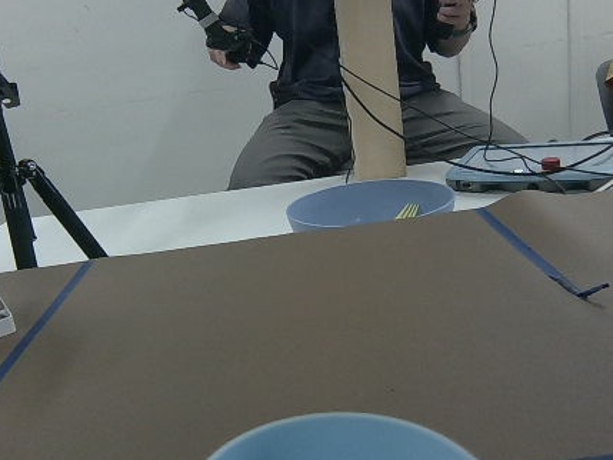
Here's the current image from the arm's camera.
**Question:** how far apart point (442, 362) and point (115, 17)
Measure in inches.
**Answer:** 89 inches.

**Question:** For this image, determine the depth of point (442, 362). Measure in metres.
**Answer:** 0.40 metres.

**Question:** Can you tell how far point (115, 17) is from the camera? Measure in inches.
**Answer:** 93 inches.

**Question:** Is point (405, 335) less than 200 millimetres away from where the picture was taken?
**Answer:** No.

